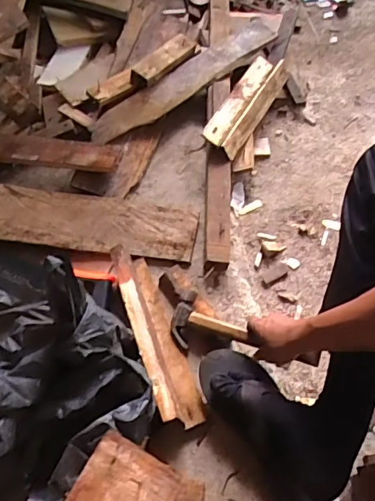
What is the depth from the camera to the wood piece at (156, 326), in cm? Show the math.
Opposite edges: (128, 253), (185, 428)
Actual span across the view ≈ 30.0 cm
Span in the image = √((185 − 128)² + (428 − 253)²) = 184 px
Focal length ≈ 470 px
Distance = focal length × actual span ÷ span in the image = 470 × 30.0 ÷ 184 = 76.6 cm
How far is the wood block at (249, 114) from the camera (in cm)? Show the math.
Opposite edges: (281, 59), (220, 147)
Actual span across the view ≈ 24.0 cm
Span in the image = √((281 − 220)² + (147 − 59)²) = 107 px
Distance = focal length × actual span ÷ span in the image = 470 × 24.0 ÷ 107 = 105.4 cm
